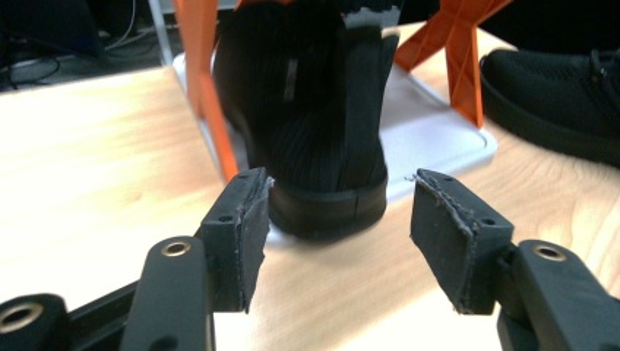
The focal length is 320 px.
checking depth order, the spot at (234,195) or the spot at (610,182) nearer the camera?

Comparing how far the spot at (234,195) and the spot at (610,182) are from the camera, the nearer is the spot at (234,195).

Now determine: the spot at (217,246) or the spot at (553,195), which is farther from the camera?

Of the spot at (217,246) and the spot at (553,195), the more distant from the viewpoint is the spot at (553,195).

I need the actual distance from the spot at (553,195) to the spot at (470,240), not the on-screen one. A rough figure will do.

Between the spot at (553,195) and the spot at (470,240), the distance is 12 inches.

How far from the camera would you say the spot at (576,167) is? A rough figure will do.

The distance from the camera to the spot at (576,167) is 13 inches.

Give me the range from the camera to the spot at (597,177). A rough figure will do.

Along the camera's viewing axis, the spot at (597,177) is 13 inches out.

